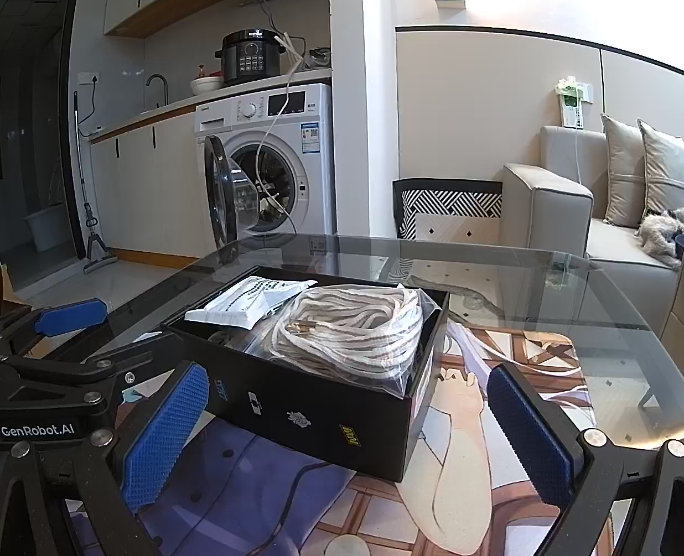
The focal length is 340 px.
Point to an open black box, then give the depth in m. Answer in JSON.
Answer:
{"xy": [310, 414], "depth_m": 0.178}

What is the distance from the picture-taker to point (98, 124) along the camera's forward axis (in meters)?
1.719

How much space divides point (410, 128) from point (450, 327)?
1444mm

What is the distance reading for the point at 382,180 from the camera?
4.364 ft

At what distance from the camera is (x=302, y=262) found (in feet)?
1.834

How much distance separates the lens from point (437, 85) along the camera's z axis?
1388 mm

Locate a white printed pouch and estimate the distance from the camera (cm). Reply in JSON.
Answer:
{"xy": [249, 306], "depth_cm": 21.4}

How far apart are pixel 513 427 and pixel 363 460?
0.383 ft

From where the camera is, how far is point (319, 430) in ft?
0.593

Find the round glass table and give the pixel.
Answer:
[637, 331]

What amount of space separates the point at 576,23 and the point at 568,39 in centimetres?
12.8

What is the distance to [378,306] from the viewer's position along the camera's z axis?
18.9cm

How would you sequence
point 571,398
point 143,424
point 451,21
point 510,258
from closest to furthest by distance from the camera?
1. point 143,424
2. point 571,398
3. point 510,258
4. point 451,21

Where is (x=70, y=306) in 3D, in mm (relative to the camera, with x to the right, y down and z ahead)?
(-191, 21, 181)

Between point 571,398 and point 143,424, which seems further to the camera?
point 571,398

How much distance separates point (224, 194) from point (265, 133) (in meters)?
0.366

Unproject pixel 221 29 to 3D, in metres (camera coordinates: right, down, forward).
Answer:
(-0.780, -1.578, 1.637)

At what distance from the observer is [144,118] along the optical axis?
146.4 cm

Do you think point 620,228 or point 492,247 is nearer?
point 492,247

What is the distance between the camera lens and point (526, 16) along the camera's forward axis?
1093 mm
